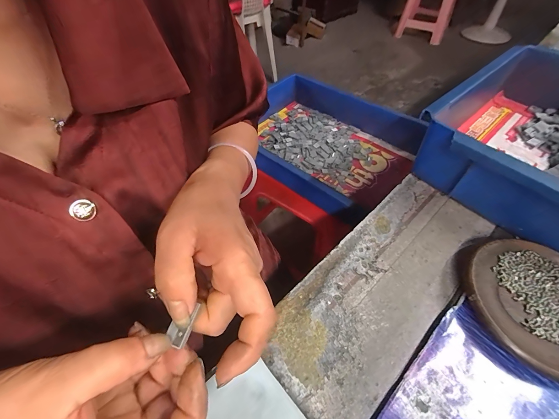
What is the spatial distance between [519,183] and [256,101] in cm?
27.8

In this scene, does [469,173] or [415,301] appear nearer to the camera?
[415,301]

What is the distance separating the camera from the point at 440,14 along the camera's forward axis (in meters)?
2.12

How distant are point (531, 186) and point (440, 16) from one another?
2.65m

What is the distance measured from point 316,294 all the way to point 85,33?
0.24m

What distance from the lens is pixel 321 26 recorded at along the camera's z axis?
236.3 centimetres

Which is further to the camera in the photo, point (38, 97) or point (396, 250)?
point (396, 250)

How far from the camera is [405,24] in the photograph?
7.477ft

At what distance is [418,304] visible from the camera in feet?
0.75

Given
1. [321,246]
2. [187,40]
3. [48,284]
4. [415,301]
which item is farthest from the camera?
[321,246]

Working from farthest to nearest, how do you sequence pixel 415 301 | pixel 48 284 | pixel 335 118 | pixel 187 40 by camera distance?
pixel 335 118 > pixel 415 301 > pixel 187 40 > pixel 48 284

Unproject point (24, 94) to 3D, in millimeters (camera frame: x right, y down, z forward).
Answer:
(-153, -69, 160)

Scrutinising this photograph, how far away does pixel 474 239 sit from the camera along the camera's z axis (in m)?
0.27

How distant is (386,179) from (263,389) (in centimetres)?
46.3

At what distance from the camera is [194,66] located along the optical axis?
21.2 centimetres

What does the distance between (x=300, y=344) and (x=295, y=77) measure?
2.109 ft

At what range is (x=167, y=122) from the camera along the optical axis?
0.20m

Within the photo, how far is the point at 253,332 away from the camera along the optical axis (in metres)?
0.15

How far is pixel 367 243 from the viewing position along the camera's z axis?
0.872ft

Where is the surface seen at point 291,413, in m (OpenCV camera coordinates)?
(0.008, 0.135, 0.177)

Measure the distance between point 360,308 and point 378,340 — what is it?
26mm

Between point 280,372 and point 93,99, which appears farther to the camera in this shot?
point 280,372

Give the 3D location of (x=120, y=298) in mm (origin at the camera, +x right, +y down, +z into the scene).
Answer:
(-126, 71, 212)
